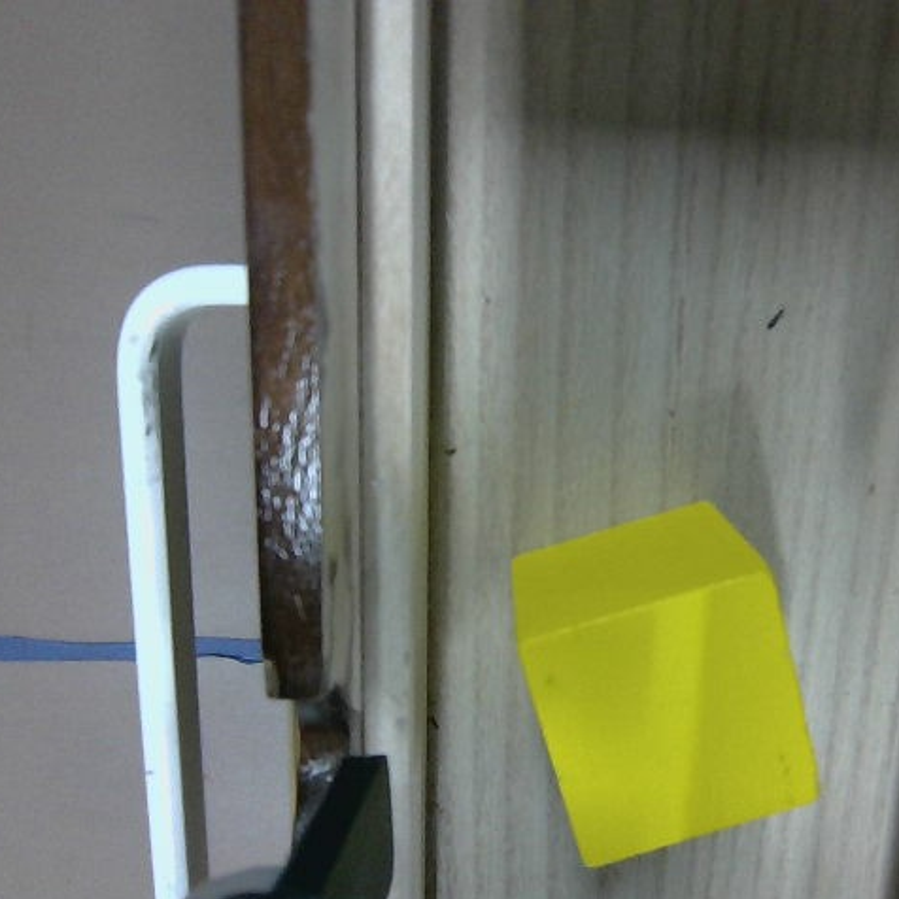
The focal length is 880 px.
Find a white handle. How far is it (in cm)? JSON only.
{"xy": [165, 306], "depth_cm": 15.7}
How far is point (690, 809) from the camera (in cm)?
16.9
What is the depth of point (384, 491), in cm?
15.8
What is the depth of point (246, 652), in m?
0.33
